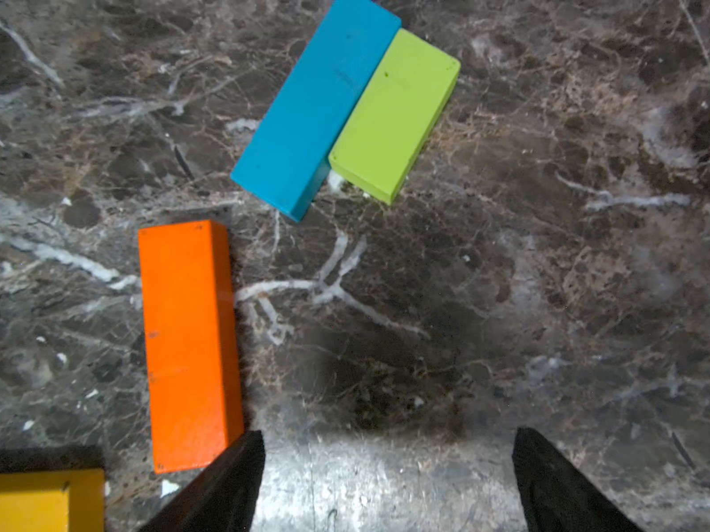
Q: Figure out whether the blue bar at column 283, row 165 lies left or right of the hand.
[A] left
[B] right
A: [A] left
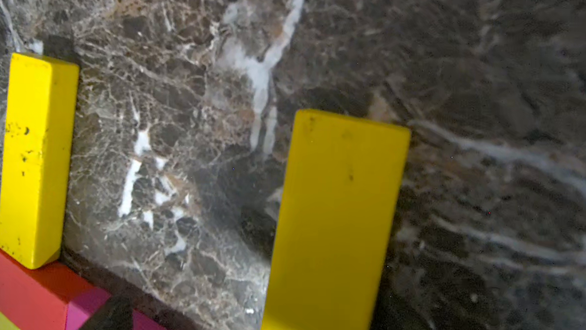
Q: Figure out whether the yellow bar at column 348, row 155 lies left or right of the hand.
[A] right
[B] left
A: [A] right
